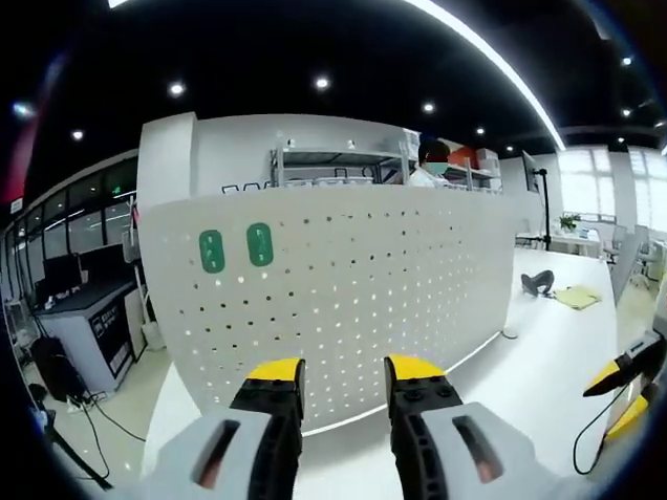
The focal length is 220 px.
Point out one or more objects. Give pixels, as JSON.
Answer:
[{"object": "long light strip", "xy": [492, 56]}]

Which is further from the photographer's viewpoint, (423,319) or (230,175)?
(230,175)

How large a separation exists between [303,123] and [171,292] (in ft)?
9.84

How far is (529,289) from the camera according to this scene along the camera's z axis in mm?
614

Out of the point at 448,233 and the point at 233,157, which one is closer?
the point at 448,233

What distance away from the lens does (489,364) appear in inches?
14.11

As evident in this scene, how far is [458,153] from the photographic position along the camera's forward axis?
3.75 metres

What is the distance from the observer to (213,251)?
204 mm

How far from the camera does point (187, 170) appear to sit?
1.89m

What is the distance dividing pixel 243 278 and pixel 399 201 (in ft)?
0.69

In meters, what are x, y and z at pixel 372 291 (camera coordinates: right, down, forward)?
(0.050, 0.054, 0.278)

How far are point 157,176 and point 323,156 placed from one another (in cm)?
190.6

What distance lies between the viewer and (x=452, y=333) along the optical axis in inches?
14.16

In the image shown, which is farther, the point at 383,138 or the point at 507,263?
the point at 383,138

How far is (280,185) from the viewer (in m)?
1.94

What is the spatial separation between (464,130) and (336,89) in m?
2.88

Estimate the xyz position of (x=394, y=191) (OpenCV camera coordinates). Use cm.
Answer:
(8.0, -7.7, 27.4)

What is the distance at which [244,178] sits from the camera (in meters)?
2.40
